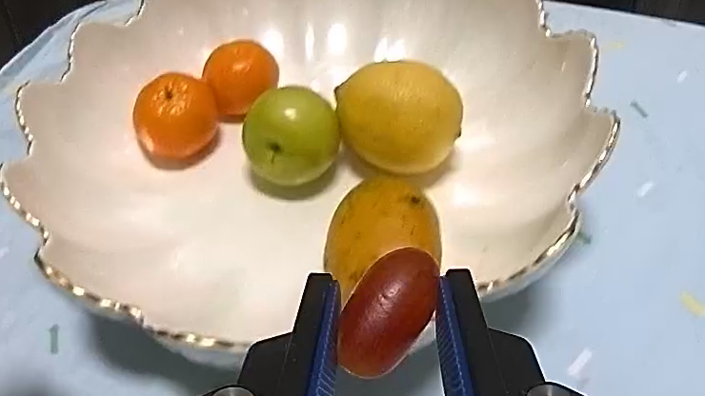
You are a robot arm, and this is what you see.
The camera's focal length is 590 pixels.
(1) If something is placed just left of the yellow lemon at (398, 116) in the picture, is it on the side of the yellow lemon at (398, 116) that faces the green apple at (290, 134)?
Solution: yes
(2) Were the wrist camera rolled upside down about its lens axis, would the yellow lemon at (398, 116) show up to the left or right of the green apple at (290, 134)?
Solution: left
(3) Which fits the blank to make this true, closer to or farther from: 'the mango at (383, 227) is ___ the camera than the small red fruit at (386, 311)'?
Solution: farther from
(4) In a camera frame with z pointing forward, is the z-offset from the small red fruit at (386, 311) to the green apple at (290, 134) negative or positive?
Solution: positive
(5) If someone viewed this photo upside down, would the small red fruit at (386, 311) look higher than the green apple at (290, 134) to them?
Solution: yes
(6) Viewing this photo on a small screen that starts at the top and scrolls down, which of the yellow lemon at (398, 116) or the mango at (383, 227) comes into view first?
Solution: the yellow lemon
